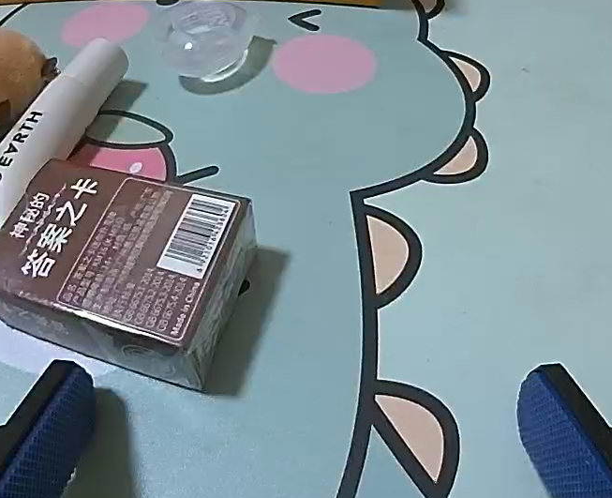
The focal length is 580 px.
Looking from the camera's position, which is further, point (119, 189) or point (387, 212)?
point (387, 212)

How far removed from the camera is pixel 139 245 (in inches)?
4.70

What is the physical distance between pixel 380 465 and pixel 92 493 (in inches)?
2.35

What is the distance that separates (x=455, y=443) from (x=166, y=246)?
0.074m

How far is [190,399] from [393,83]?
12.1 centimetres

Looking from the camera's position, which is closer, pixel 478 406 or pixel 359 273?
pixel 478 406

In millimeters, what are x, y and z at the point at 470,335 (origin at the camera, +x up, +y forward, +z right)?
(-20, 130, 38)

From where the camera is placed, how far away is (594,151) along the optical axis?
167 millimetres

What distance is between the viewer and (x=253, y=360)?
12.6 cm

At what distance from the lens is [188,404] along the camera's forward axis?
0.392 feet

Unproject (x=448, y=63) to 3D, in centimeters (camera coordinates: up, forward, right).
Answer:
(6.5, 19.3, 5.1)

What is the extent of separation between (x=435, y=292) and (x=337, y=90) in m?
0.080

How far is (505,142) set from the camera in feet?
0.553

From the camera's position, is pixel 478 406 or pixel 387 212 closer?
pixel 478 406

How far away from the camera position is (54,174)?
130mm

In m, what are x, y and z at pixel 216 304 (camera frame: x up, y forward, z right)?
(-0.011, 0.118, -0.019)

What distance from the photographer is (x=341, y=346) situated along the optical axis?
0.422 ft

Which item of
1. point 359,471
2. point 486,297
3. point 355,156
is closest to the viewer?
point 359,471

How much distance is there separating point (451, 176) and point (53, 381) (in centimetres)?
11.6

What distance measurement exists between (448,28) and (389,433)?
0.158 metres

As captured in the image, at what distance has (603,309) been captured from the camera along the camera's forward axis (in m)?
0.133

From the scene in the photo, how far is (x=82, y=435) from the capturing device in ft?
0.356

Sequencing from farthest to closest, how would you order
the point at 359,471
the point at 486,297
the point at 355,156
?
the point at 355,156
the point at 486,297
the point at 359,471
